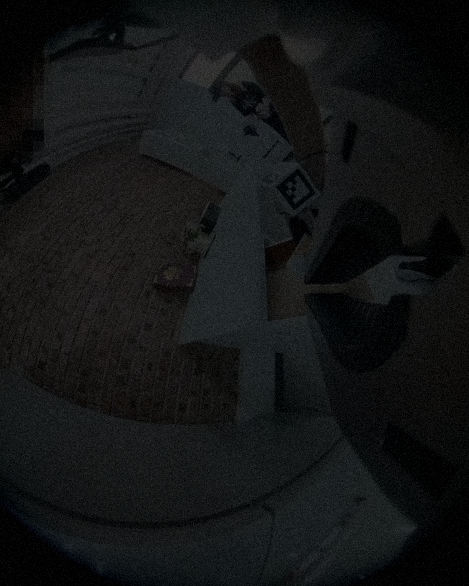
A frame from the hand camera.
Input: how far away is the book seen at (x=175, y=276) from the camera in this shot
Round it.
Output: About 70 cm from the camera.
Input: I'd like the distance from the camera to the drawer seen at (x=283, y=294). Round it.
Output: It's roughly 48 cm from the lens.
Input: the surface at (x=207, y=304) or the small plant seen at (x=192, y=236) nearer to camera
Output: The closer one is the surface at (x=207, y=304).
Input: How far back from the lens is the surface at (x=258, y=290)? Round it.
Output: Roughly 25 cm.
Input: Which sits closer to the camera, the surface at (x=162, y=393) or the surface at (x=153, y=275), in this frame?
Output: The nearer one is the surface at (x=162, y=393).
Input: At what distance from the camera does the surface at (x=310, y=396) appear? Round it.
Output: 65 cm from the camera.
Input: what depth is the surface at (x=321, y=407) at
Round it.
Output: The depth is 57 cm.
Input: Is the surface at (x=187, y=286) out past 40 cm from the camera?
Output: Yes
